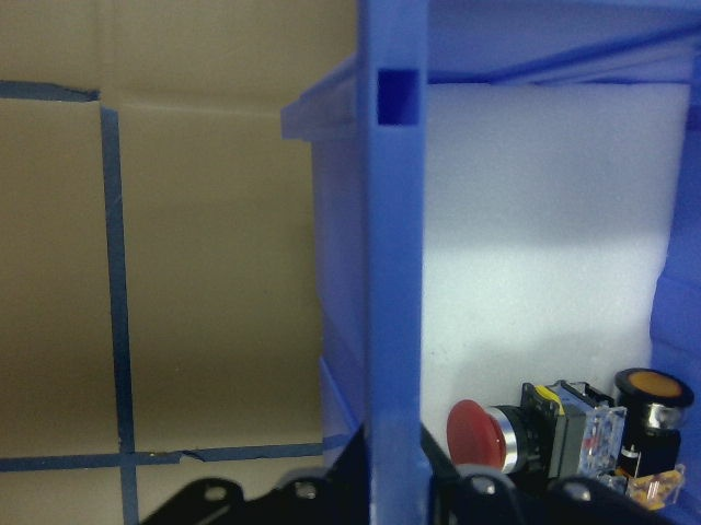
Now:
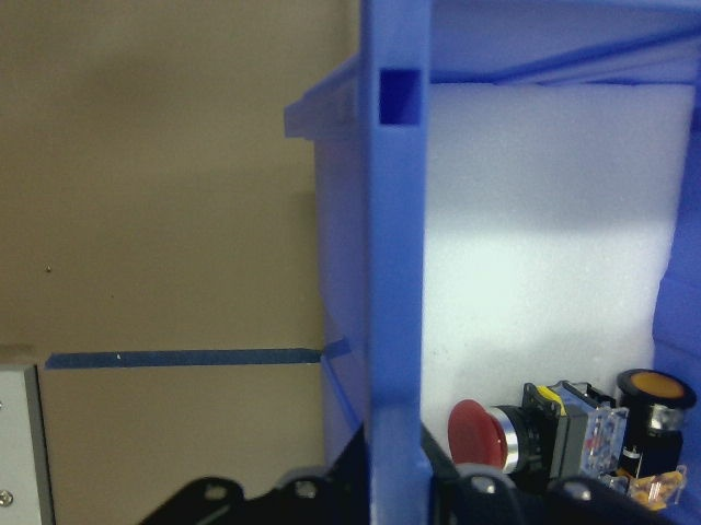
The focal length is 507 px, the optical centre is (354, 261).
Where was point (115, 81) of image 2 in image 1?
out of view
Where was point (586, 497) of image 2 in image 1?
on the gripper
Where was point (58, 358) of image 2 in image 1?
out of view
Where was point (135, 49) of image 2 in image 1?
out of view
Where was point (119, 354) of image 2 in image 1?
out of view
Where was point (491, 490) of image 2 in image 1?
on the gripper
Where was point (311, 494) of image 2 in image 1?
on the gripper
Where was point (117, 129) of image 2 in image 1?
out of view
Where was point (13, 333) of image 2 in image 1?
out of view
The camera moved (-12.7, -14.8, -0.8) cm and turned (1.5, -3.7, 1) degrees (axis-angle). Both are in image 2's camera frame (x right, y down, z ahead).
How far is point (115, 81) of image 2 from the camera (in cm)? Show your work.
Match in image 1: out of view, so can't triangulate
Depth by eye ≈ 27.9 cm
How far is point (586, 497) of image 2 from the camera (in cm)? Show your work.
Match in image 1: it moves with the camera, so can't triangulate
Depth by eye ≈ 10.5 cm
